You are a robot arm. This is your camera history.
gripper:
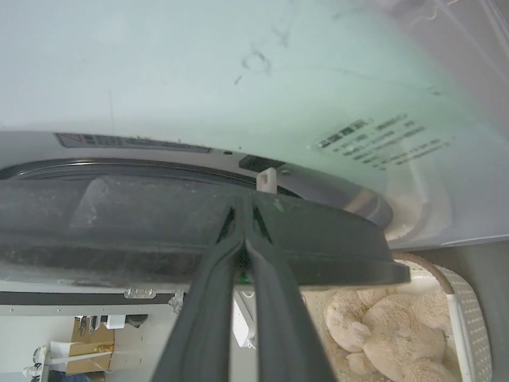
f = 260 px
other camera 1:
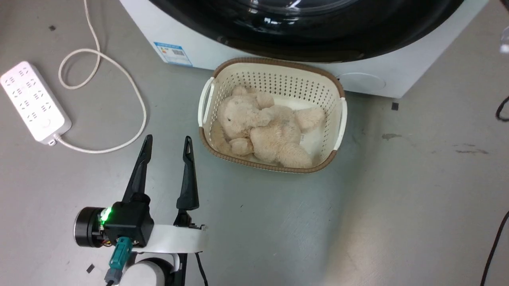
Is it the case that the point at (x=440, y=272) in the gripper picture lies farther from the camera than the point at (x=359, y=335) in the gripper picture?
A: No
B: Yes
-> A
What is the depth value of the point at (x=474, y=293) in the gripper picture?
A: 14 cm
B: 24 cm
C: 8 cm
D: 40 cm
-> D
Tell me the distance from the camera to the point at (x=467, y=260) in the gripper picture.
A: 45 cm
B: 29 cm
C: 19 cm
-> A
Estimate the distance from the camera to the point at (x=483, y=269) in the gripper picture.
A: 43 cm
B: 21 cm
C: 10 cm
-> A
